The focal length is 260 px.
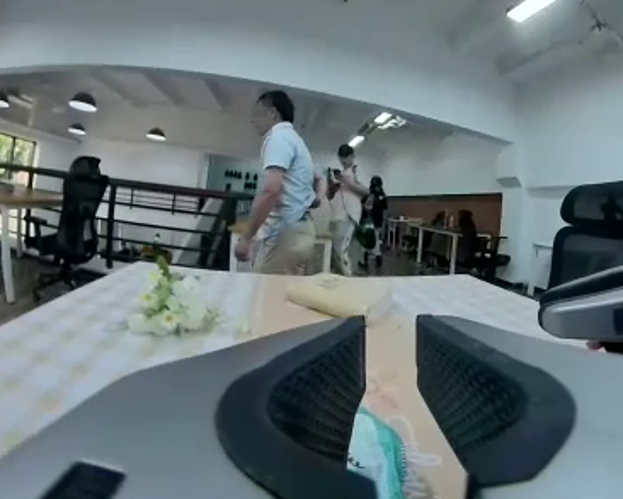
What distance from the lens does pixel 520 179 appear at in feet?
9.55

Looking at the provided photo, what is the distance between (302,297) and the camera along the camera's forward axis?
2.122 ft

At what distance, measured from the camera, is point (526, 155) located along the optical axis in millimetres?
2787

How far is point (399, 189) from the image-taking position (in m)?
5.43

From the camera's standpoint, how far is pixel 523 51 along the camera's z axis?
215.7 cm

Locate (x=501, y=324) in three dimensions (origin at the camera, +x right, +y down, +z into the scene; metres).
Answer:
(0.431, 0.201, 0.505)

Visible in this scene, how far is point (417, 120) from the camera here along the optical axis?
294.9 centimetres

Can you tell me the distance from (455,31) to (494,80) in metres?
1.04

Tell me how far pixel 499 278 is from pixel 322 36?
4.31 m

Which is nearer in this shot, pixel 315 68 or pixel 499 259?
pixel 315 68

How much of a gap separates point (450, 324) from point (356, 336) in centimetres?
3.7

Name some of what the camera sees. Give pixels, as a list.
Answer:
- pouch [380, 467]

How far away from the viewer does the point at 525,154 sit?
110.89 inches

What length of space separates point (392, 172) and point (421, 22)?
11.006 ft

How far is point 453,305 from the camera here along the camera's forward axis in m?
0.64

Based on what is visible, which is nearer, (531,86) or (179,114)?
(531,86)

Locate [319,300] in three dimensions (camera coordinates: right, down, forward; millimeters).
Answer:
(16, 119, 618)

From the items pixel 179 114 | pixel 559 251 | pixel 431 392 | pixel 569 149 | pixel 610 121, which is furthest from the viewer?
pixel 179 114
